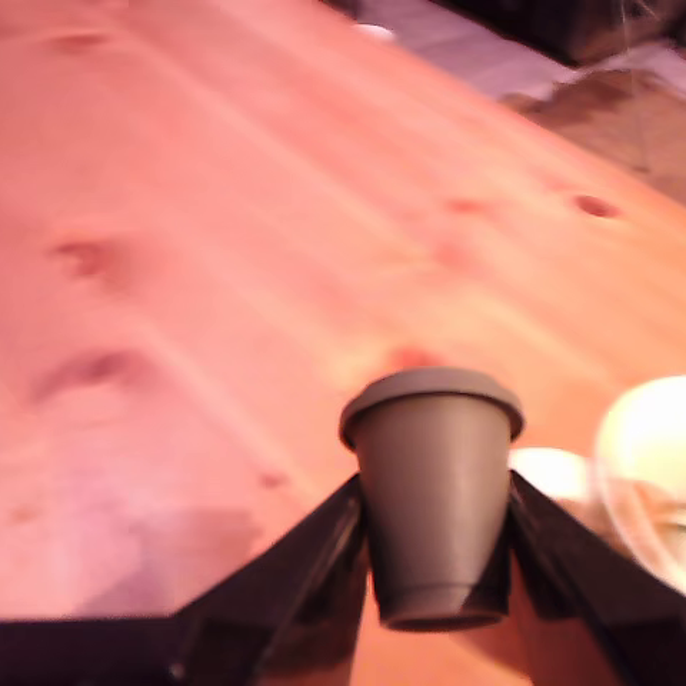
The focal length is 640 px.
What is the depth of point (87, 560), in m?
0.21
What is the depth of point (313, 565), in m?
0.09
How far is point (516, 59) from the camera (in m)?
2.32
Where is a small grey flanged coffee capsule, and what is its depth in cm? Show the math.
Position in the image: (432, 493)
Edges: (432, 368), (432, 630)
Apparent span = 630 - 368 = 262 px
Real span ≈ 4.5 cm
Distance = focal length * real span / apparent span = 640 * 4.5 / 262 = 11.0 cm
